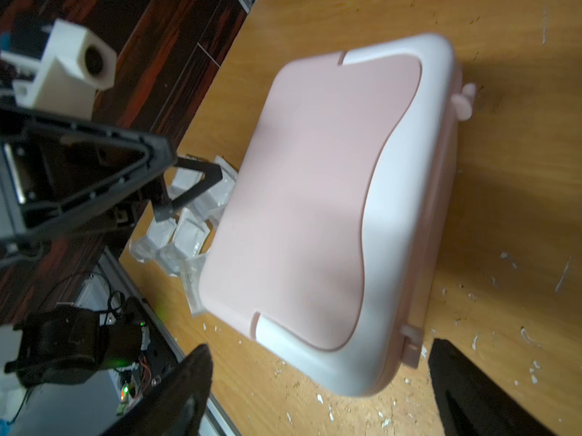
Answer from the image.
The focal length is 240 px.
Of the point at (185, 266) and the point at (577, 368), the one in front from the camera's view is the point at (577, 368).
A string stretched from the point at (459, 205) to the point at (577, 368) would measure 149 mm.
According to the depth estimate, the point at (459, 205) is 241 mm from the camera.
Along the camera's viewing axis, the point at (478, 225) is 226 mm out.
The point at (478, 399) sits 64 mm from the camera.
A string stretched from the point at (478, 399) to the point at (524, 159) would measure 259 mm.
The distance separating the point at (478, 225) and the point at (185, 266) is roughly 422 mm.
